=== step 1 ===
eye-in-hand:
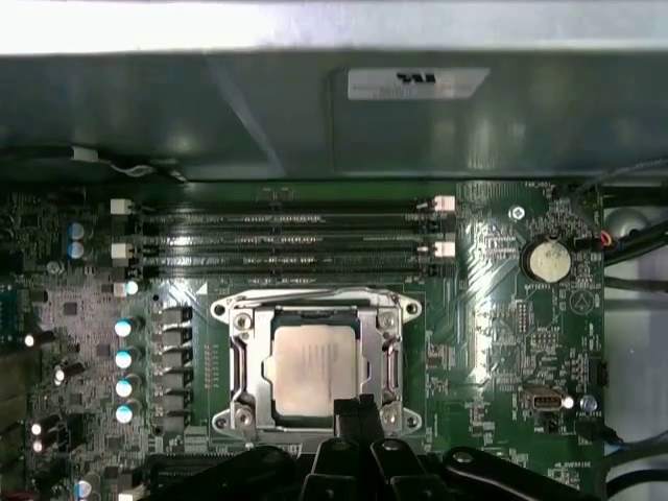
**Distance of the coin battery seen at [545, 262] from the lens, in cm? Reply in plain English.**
The coin battery seen at [545, 262] sits 19.7 cm from the camera.

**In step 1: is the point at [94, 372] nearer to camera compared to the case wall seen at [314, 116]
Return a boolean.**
false

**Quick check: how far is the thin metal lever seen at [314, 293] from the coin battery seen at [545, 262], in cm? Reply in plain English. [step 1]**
Measured point to point, the thin metal lever seen at [314, 293] and the coin battery seen at [545, 262] are 11.2 cm apart.

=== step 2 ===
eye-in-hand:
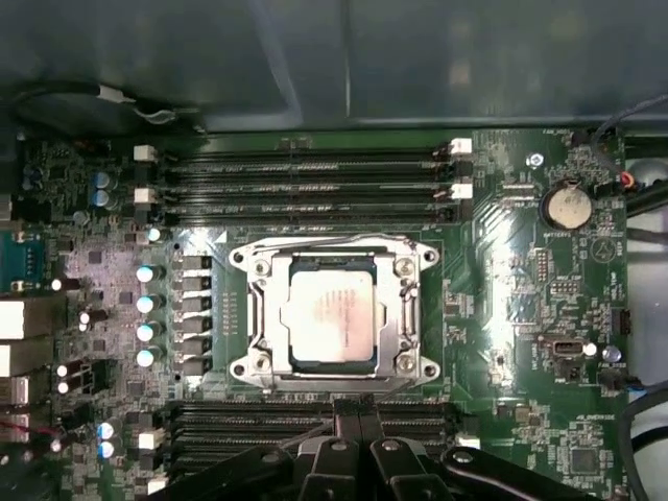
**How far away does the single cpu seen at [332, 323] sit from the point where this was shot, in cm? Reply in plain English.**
The camera's distance to the single cpu seen at [332, 323] comes out to 19.6 cm.

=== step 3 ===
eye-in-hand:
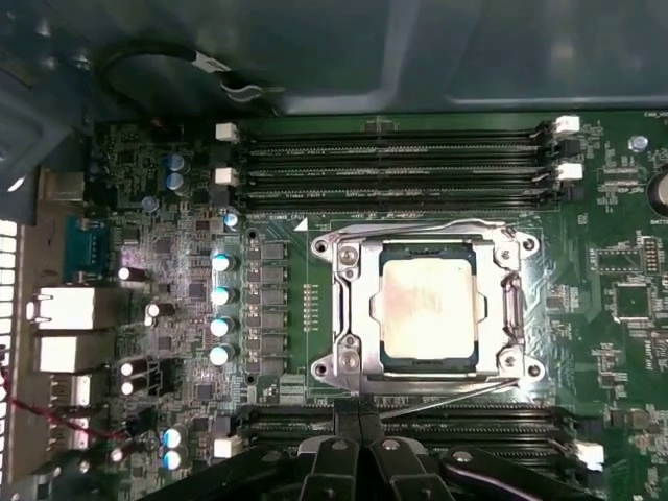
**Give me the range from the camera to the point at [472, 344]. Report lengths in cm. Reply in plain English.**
The point at [472, 344] appears at a camera distance of 17.7 cm.

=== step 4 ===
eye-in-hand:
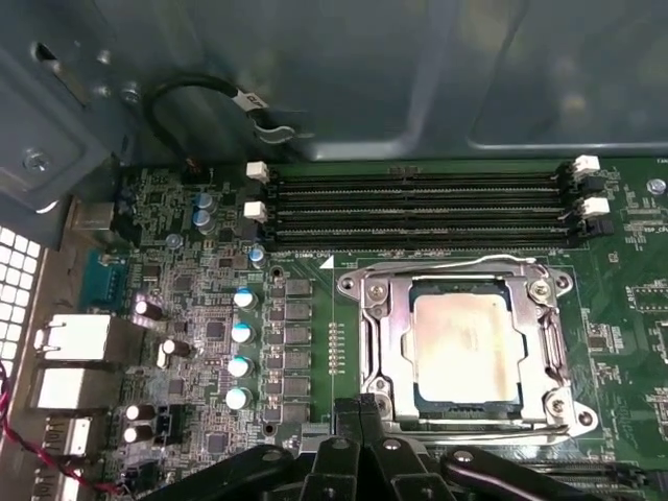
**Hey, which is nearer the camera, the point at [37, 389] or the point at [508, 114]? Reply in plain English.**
Looking at the point at [37, 389] and the point at [508, 114], what sits nearer the lens is the point at [37, 389].

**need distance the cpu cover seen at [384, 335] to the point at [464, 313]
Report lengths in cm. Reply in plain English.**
The estimated distance from the point at [464, 313] to the cpu cover seen at [384, 335] is 3.4 cm.

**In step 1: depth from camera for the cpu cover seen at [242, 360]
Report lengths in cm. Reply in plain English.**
In camera coordinates, the cpu cover seen at [242, 360] has a depth of 19.9 cm.

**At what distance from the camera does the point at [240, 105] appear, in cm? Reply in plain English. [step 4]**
In camera coordinates, the point at [240, 105] has a depth of 16.9 cm.

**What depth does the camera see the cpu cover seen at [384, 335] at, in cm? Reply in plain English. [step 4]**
The depth of the cpu cover seen at [384, 335] is 17.1 cm.

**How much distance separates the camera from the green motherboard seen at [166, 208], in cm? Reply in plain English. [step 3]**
The image puts the green motherboard seen at [166, 208] at a depth of 19.6 cm.

